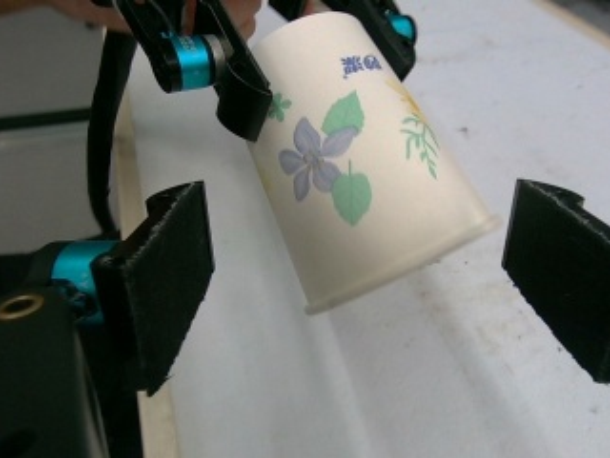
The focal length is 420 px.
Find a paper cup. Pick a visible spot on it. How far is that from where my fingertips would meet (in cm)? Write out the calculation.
Where the fingertips would meet: pixel (358, 252), depth ≈ 11.2 cm
Paper cup: pixel (378, 205), depth ≈ 10.7 cm
Ahead = object depth - fingertip depth = 10.7 - 11.2 = -0.5 cm
Right of the fingertips ≈ 0.5 cm
Down from the fingertips ≈ -1.3 cm
Straight-line distance = √(ahead² + right² + down²) = √((-0.5)² + 0.5² + (-1.3)²) = 1.5 cm
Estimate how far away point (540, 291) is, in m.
0.096
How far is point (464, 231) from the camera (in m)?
0.106
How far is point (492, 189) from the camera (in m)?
0.303
